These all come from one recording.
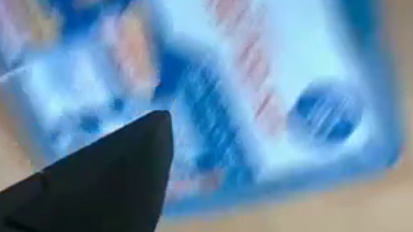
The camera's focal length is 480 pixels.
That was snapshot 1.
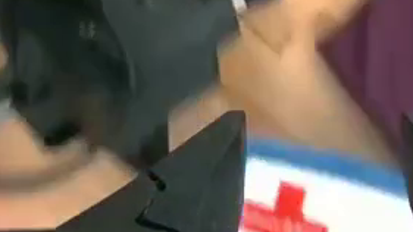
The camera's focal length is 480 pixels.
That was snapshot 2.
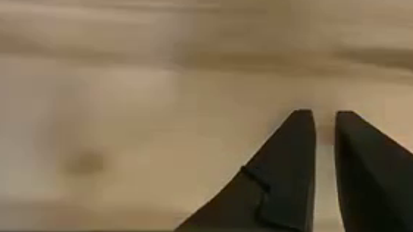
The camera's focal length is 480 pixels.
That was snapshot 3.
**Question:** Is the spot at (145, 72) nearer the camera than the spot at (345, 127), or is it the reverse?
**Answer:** The spot at (345, 127).

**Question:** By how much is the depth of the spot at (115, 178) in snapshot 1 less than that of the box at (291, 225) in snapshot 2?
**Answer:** 17.3 centimetres.

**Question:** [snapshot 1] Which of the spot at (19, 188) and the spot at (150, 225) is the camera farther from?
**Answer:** The spot at (150, 225).

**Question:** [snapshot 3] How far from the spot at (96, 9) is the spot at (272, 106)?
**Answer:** 4.7 centimetres.

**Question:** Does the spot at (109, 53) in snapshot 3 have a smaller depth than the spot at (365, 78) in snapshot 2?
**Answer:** Yes.

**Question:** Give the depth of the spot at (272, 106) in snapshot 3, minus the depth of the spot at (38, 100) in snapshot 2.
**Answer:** -6.6 centimetres.

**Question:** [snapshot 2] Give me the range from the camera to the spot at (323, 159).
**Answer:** 25.9 centimetres.

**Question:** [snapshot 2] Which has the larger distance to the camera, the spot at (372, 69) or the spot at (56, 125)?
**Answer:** The spot at (372, 69).

